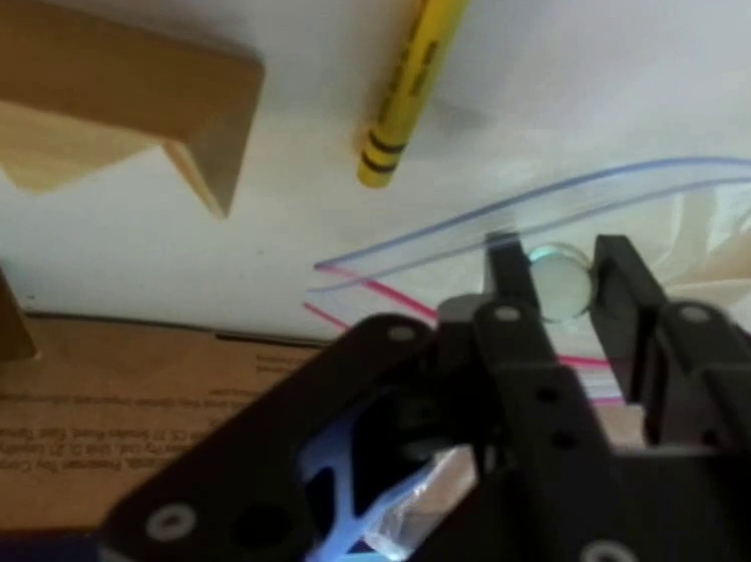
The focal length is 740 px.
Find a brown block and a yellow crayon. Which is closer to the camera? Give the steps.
Brown block: pixel (71, 89), depth ≈ 10.6 cm
Yellow crayon: pixel (392, 129), depth ≈ 14.2 cm
Depths: 10.6 < 14.2
Closer: brown block
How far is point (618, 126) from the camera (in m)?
0.167
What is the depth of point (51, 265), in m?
0.172
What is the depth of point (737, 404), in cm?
9.5
